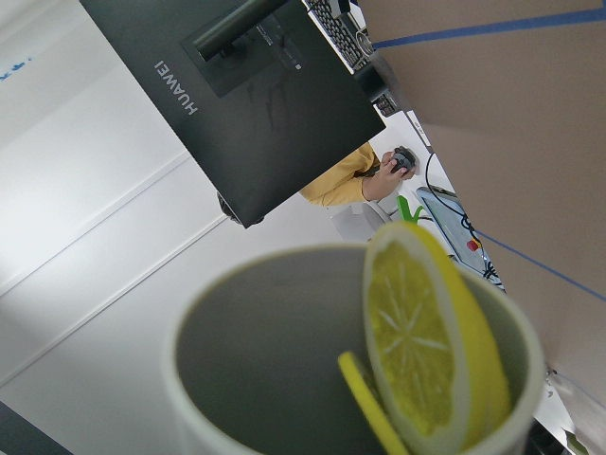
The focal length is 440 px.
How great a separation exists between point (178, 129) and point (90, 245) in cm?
206.9

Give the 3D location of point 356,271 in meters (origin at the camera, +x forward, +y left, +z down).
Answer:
(0.143, -0.017, 0.015)

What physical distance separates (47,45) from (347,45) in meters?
1.98

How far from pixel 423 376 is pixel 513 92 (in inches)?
17.48

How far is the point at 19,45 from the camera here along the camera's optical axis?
85.39 inches

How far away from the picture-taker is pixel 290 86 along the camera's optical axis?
0.77 m

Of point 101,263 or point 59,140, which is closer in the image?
point 59,140

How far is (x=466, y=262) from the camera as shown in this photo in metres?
1.30

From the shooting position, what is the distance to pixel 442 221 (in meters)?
1.23

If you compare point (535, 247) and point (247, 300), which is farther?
point (535, 247)

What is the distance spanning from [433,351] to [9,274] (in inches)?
114.82

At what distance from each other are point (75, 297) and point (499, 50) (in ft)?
8.92

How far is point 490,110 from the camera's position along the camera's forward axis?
53.8 cm

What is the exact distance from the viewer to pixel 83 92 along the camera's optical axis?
2.34 metres

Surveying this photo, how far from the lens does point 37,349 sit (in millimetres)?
2622

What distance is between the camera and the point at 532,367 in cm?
10.5

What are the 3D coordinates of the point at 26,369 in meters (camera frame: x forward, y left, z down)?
(2.624, 1.667, 0.861)

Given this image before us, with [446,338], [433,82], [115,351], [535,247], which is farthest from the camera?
[115,351]

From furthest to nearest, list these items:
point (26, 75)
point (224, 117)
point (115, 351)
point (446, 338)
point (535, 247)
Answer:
point (115, 351), point (26, 75), point (224, 117), point (535, 247), point (446, 338)

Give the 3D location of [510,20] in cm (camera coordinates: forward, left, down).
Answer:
(41.0, -19.4, -19.3)

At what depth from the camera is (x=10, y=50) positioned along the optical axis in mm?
2166

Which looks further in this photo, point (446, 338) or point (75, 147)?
point (75, 147)

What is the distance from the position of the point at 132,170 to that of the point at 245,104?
1936 millimetres
